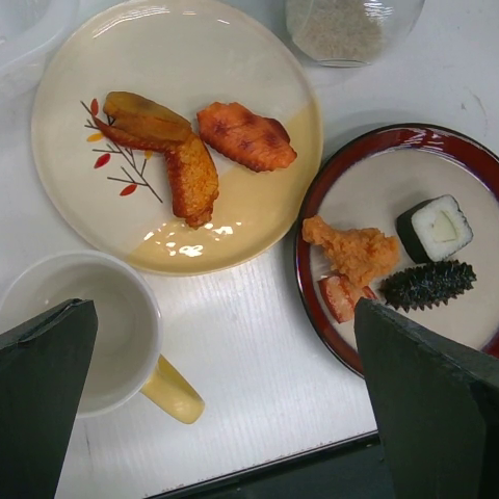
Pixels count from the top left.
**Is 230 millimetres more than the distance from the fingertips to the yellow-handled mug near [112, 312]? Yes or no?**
yes

